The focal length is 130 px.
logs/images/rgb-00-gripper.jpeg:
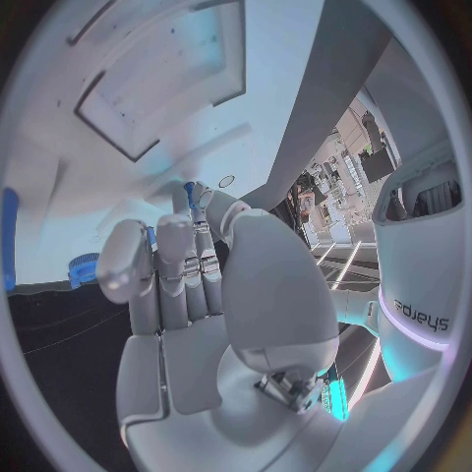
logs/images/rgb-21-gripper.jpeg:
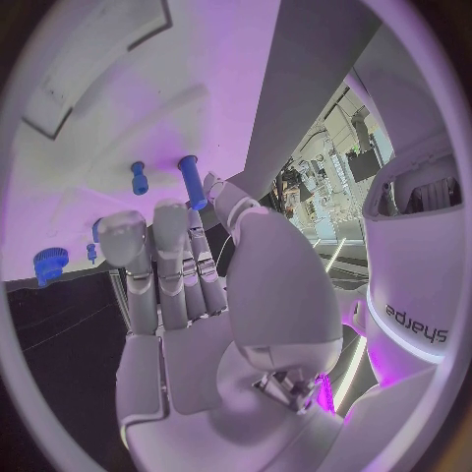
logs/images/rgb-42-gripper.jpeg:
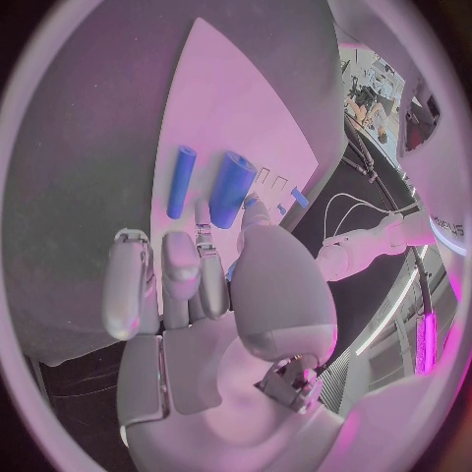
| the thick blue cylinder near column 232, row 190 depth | 11.8 centimetres |
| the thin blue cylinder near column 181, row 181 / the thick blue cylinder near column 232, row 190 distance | 4.7 centimetres |
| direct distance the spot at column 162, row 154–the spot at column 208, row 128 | 4.0 centimetres |
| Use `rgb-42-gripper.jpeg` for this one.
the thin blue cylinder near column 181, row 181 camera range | 8.9 centimetres |
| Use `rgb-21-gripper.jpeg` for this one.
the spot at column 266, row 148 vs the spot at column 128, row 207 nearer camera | the spot at column 128, row 207 |
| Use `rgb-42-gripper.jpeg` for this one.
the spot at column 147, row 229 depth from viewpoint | 11.7 centimetres |
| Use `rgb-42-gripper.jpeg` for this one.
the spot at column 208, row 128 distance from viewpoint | 9.3 centimetres |
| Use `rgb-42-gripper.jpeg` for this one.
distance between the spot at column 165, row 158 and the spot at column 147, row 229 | 6.2 centimetres |
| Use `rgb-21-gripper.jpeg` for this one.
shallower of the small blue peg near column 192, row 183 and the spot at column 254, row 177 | the small blue peg near column 192, row 183 |
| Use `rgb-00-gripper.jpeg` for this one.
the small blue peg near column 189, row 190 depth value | 12.4 centimetres |
